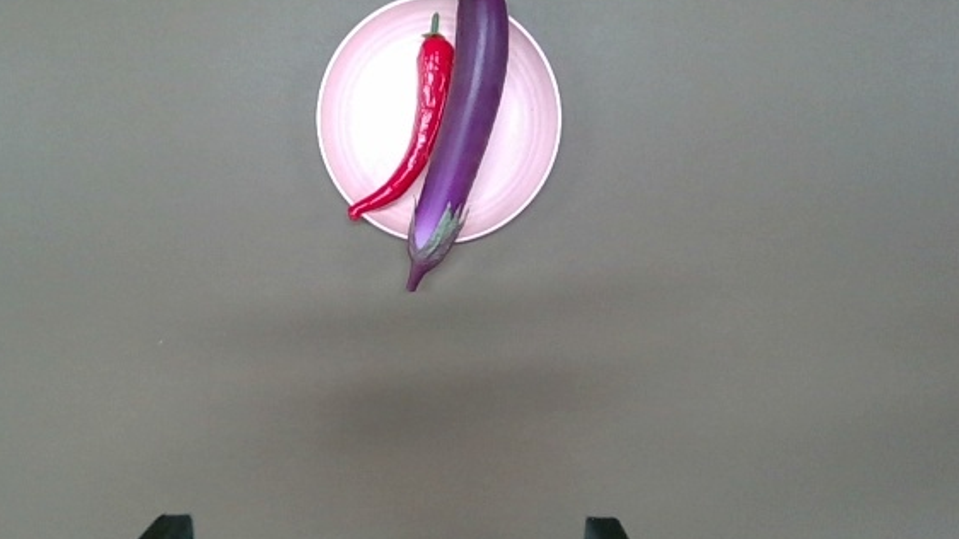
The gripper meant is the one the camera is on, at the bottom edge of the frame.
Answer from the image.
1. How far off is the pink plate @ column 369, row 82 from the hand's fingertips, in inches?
17.4
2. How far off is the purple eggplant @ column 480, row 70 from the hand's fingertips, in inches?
15.1
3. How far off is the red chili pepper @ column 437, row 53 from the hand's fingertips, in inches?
16.7
